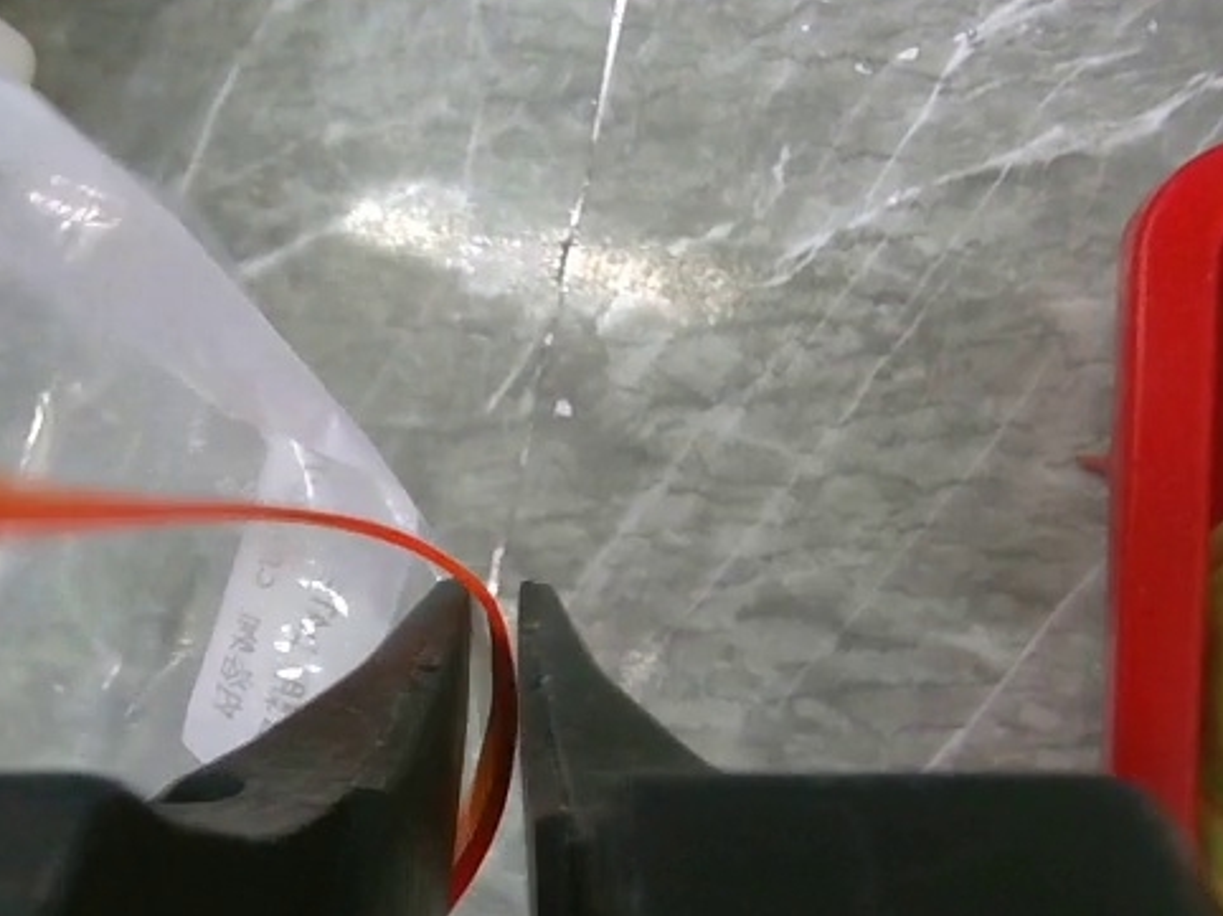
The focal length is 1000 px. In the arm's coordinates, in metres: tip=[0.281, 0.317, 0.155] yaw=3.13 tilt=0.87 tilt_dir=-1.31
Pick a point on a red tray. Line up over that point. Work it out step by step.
Red tray: pixel (1198, 458)
Where the gripper would land: (671, 527)
Gap right in the image ≈ 0.110 m
Gap up in the image ≈ 0.021 m
Image right, in the arm's axes = (cos(yaw), sin(yaw)) = (cos(3.13), sin(3.13)) = (-1.000, 0.012)
Image up, in the arm's axes = (-sin(yaw), cos(yaw)) = (-0.012, -1.000)
Move = gap right × image right + gap up × image up = 0.110 × (-1.000, 0.012) + 0.021 × (-0.012, -1.000) = (-0.110, -0.020) m
Target = tip + move = (0.281, 0.317) + (-0.110, -0.020) = (0.171, 0.297) m
Distance to move = √((-0.110)² + (-0.020)²) = 0.112 m
Already lined up (within 0.02 m)? 0.112 ≥ 0.02, so no
